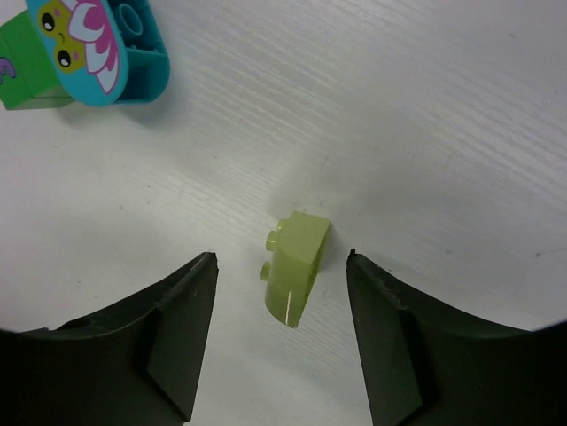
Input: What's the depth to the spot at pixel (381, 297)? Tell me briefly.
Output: I'd estimate 97 millimeters.
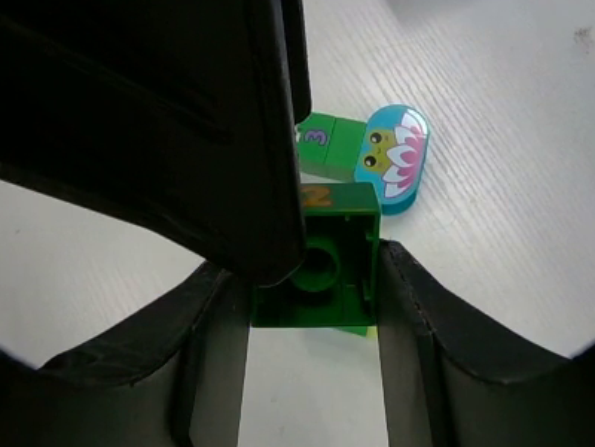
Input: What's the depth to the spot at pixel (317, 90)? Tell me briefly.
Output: I'd estimate 395 millimeters.
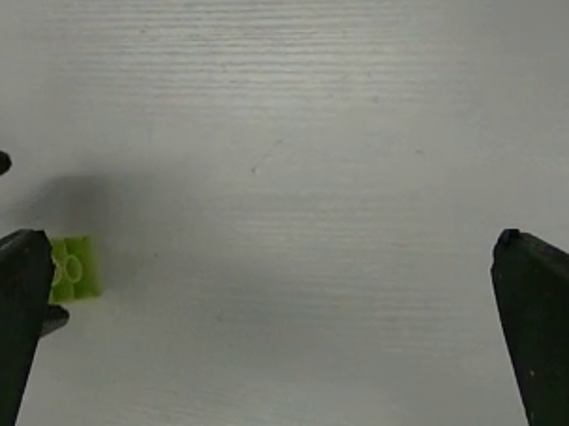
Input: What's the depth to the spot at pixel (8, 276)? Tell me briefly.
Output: I'd estimate 129 millimeters.
